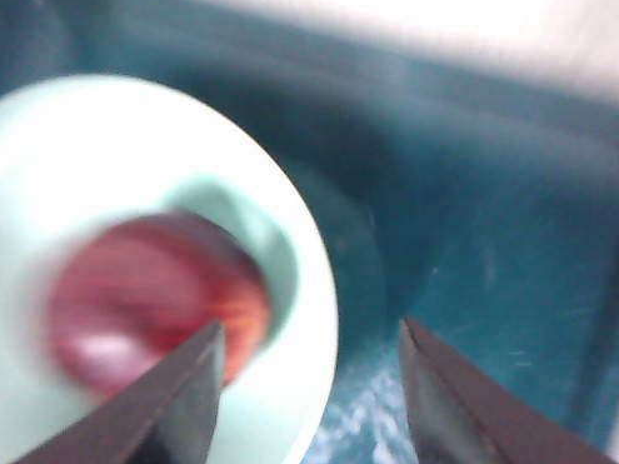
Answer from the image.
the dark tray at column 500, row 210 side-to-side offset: right 6 cm
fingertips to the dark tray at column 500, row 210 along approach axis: 6 cm
